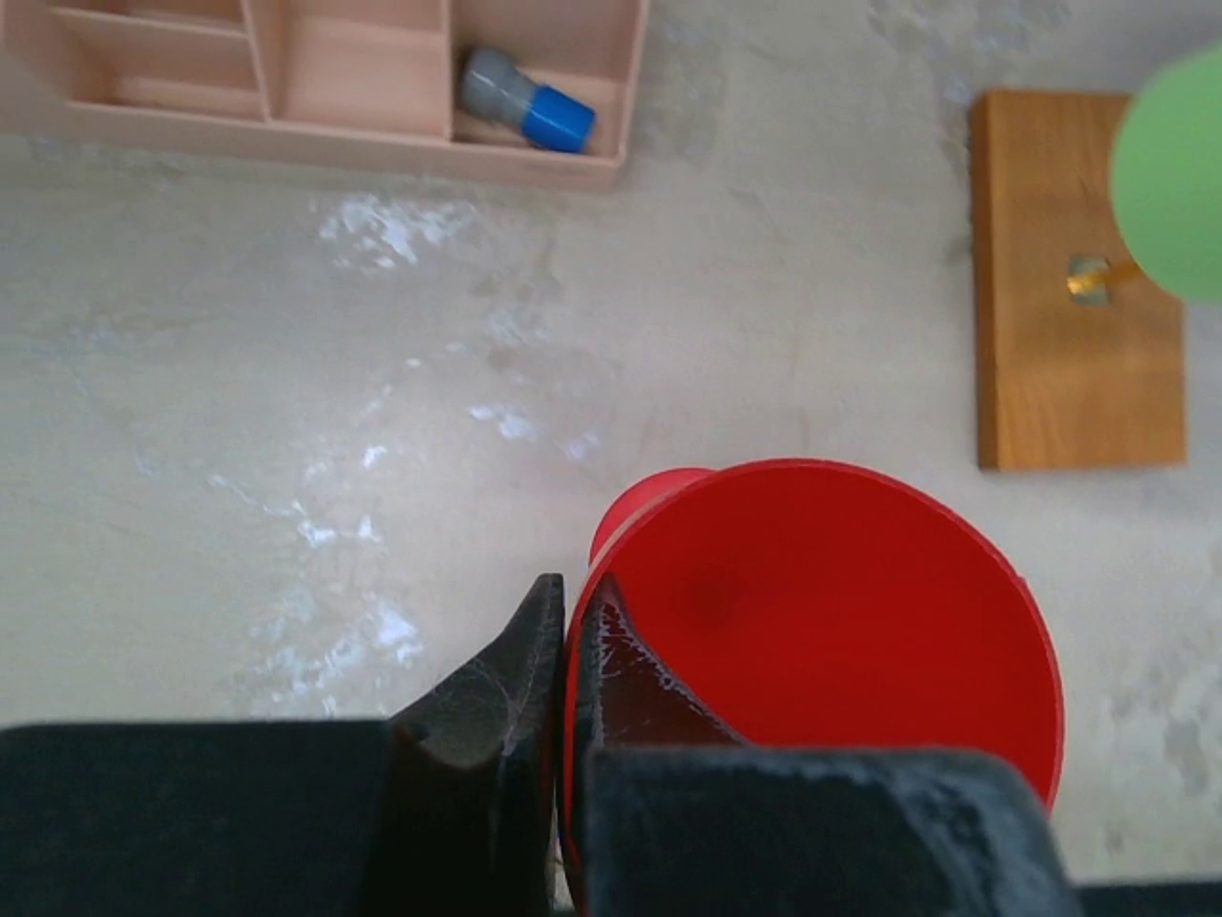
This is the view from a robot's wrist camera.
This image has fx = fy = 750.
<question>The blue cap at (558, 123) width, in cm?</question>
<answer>3.0cm</answer>
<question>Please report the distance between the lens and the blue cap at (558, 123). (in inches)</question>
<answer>14.3in</answer>
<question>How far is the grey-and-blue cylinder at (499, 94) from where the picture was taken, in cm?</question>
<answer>35.7cm</answer>
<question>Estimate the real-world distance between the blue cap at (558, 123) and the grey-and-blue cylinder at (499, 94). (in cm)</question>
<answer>3.1cm</answer>
